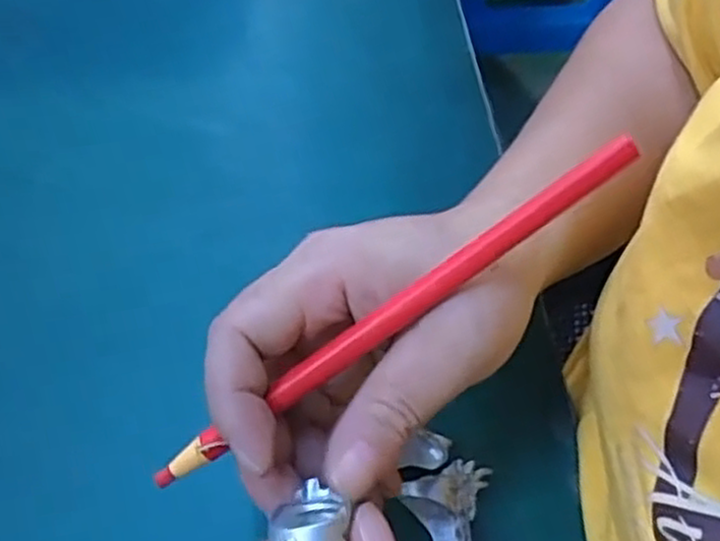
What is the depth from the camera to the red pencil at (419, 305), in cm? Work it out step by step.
Edges: (154, 484), (635, 144)
Real size across the view ≈ 17.1 cm
Size in pixels = √((635 - 154)² + (484 - 144)²) = 589 px
Focal length ≈ 750 px
Distance from the camera = focal length · real size / size in pixels = 750 · 17.1 / 589 = 21.8 cm
